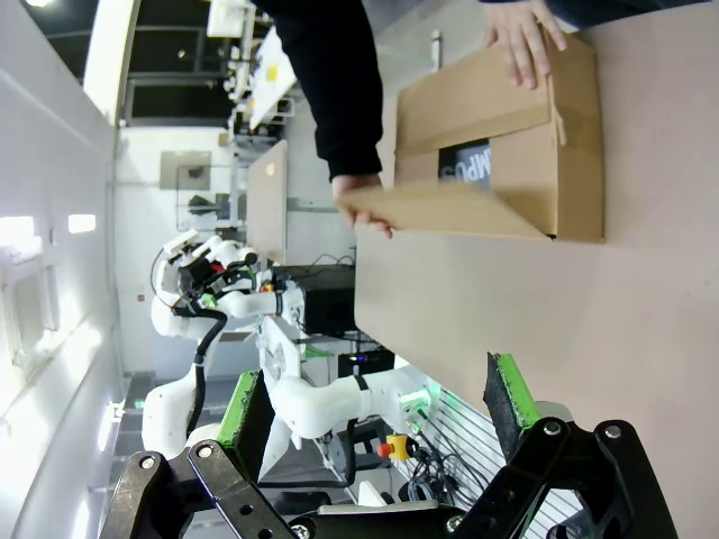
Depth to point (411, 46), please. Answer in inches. 87.4 in.
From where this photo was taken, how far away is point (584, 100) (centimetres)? 40.0 cm.
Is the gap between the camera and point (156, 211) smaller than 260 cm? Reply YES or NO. NO.
